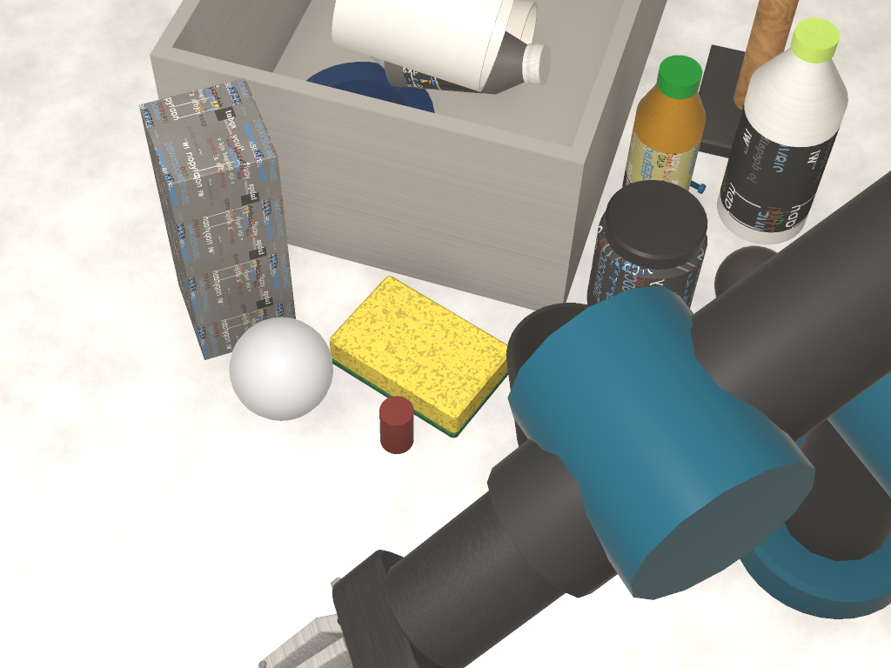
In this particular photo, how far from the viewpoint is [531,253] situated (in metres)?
1.013

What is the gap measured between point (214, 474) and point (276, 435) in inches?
1.99

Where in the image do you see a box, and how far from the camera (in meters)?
(221, 210), 0.912 meters

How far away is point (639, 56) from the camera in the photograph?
3.672 feet

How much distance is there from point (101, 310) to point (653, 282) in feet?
1.311

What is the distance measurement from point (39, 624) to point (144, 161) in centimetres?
38.9

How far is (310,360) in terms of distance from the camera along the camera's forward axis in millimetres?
963

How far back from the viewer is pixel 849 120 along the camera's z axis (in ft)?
3.869

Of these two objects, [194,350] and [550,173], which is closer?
[550,173]

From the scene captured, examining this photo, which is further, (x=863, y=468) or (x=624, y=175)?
(x=624, y=175)

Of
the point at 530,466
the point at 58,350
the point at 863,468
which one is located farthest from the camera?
the point at 58,350

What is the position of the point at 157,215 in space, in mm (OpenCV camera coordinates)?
(-220, -91, 1109)

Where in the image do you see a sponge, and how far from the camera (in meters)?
(420,355), 1.005 meters

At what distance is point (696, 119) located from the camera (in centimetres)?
102.6

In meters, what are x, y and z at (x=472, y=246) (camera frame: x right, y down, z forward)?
(0.019, -0.062, 1.027)

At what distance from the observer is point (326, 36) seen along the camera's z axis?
3.993 ft

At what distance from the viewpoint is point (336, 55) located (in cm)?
120.5

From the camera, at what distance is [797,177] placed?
3.413 ft

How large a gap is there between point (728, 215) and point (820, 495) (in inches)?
11.66
